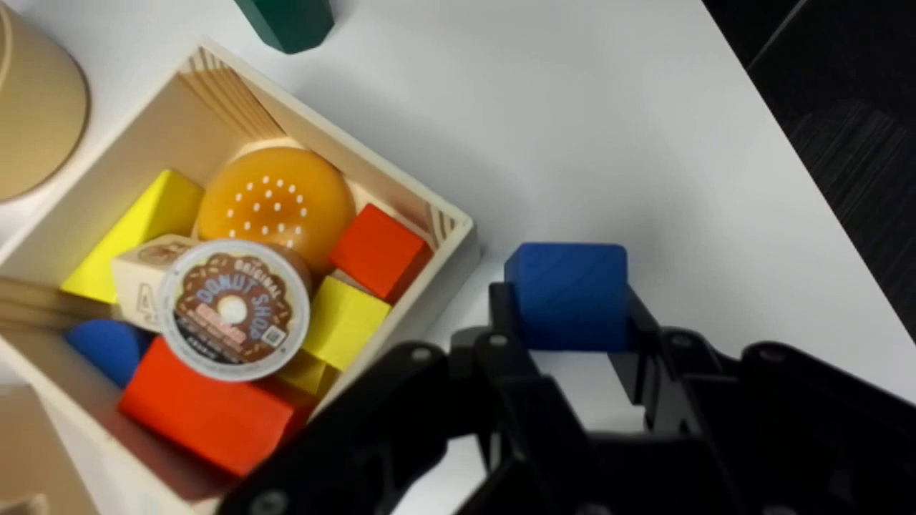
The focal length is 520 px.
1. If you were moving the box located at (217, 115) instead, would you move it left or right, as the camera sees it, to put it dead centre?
right
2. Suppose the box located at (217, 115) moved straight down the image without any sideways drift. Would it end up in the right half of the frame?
no
